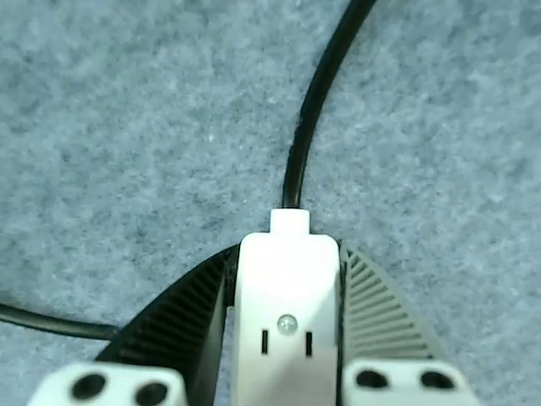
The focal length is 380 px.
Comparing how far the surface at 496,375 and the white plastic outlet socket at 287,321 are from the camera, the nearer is the white plastic outlet socket at 287,321.
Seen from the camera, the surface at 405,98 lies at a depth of 0.099 m.
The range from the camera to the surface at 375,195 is 0.114 m.
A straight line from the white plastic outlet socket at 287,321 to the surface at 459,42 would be 0.082 m long.
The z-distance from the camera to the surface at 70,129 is 0.102 m.
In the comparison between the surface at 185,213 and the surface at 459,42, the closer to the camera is the surface at 459,42.
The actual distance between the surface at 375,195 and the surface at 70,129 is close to 0.087 m.
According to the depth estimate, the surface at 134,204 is 0.114 m from the camera.
